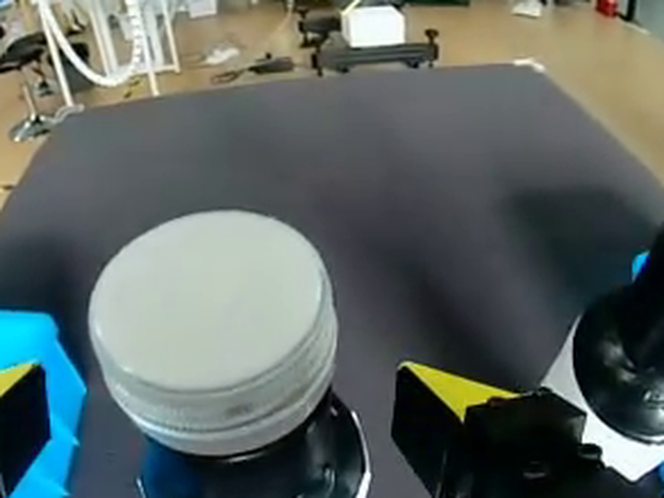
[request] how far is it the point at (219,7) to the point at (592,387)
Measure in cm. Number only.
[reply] 404.0
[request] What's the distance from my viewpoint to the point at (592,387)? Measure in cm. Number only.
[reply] 13.4
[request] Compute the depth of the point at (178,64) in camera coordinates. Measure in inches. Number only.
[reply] 102.6
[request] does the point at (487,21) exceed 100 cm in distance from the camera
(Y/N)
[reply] Y
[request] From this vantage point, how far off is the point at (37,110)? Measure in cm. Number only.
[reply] 225.5
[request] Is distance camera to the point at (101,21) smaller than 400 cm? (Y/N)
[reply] Y
